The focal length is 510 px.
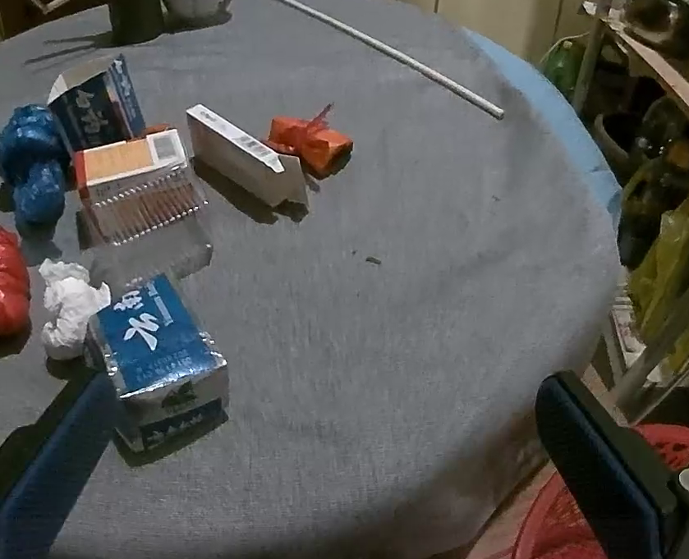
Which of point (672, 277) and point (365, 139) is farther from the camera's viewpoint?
point (672, 277)

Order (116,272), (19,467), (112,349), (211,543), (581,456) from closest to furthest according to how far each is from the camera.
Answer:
(19,467) < (581,456) < (211,543) < (112,349) < (116,272)

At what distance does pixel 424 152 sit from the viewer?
1.407ft

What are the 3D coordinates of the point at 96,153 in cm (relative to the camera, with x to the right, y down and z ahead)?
(-18.1, -8.9, 32.9)

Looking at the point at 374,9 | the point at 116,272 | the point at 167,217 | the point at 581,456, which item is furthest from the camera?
the point at 374,9

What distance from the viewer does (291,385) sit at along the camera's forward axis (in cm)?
27.2

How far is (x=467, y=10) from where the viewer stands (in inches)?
57.82

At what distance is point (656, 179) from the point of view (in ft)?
2.568

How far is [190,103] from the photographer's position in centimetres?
47.2

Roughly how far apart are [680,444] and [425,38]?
1.843ft

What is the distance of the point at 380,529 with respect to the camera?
238mm

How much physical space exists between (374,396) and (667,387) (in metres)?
0.664

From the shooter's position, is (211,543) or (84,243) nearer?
(211,543)

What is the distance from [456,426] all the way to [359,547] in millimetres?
82

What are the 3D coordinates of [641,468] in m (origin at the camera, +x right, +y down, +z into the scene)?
(0.051, 0.034, 0.072)

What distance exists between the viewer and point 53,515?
7.3 cm

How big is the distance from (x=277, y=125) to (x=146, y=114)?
0.155m

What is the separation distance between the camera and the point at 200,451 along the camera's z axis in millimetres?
241

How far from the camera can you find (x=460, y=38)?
0.623 m

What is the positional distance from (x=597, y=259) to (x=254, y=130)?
0.312 m

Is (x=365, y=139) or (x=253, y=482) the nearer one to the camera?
(x=253, y=482)

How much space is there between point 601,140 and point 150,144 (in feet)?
3.019

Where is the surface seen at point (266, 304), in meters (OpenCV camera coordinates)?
(-0.048, 0.016, 0.309)
